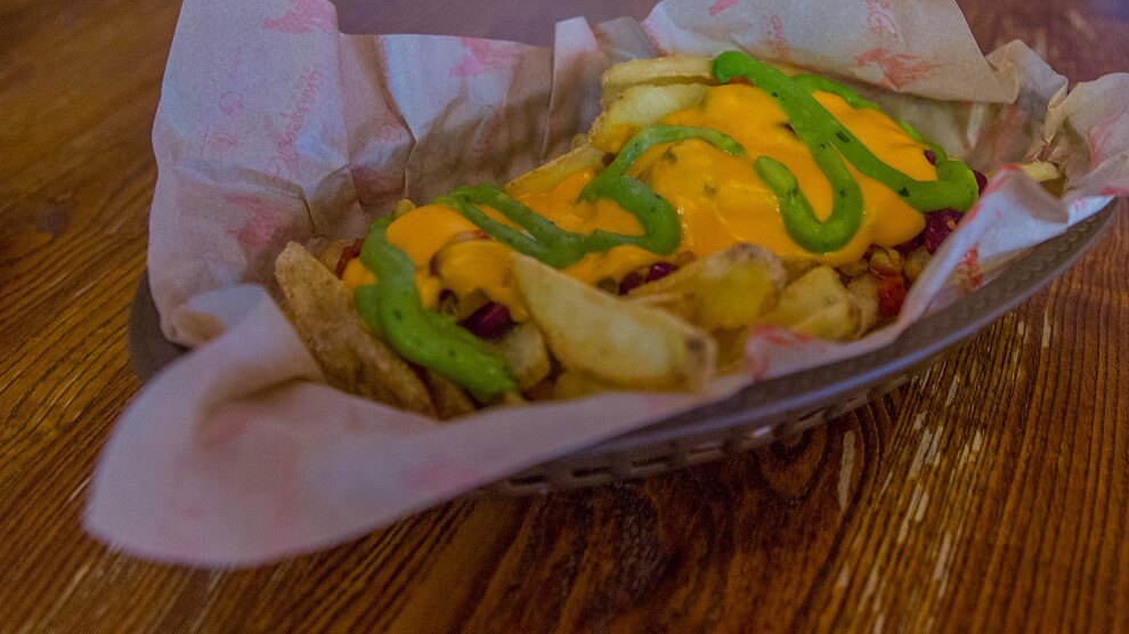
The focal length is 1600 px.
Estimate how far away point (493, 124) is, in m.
0.489
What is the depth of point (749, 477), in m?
0.378
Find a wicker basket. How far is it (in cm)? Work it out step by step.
Location: (750, 401)
Opposite edges: (143, 374), (1106, 224)
Size in pixels = sqrt((1106 - 143)^2 + (374 - 224)^2) = 975 px
Physical size ≈ 21.2 cm
Distance from the camera = focal length * physical size / size in pixels = 1600 * 21.2 / 975 = 34.8 cm
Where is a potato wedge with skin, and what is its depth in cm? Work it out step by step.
Location: (612, 332)
Opposite edges: (513, 281), (709, 378)
Size in pixels = sqrt((709 - 513)^2 + (378 - 281)^2) = 219 px
Physical size ≈ 4.7 cm
Distance from the camera = focal length * physical size / size in pixels = 1600 * 4.7 / 219 = 34.3 cm
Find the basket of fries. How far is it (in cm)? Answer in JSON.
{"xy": [595, 236], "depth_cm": 39.7}
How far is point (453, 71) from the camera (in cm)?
48.3
